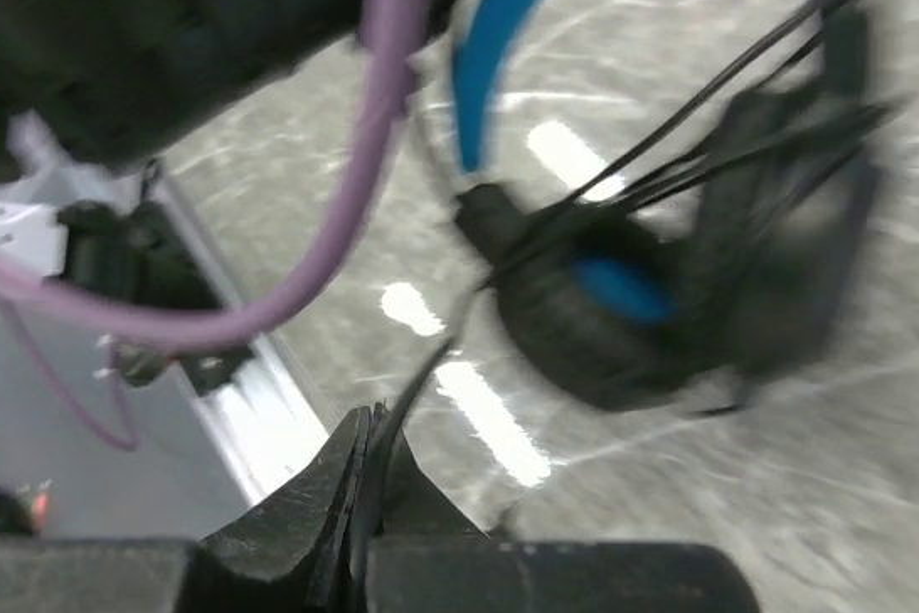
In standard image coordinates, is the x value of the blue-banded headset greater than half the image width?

yes

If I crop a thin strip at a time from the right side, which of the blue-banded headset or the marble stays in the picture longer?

the blue-banded headset

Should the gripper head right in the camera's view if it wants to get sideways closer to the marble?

yes

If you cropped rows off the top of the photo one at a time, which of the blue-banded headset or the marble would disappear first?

the blue-banded headset

